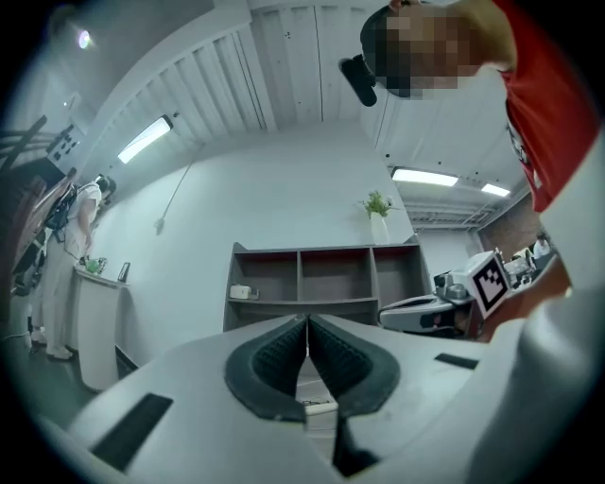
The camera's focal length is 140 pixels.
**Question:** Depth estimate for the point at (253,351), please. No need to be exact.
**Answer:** 6 cm

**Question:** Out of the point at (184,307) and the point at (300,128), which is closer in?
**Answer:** The point at (184,307)

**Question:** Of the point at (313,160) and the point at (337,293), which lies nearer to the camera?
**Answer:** The point at (337,293)

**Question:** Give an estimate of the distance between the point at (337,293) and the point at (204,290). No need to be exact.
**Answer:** 74 cm

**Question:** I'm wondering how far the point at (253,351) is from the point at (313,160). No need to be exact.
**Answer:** 124 cm

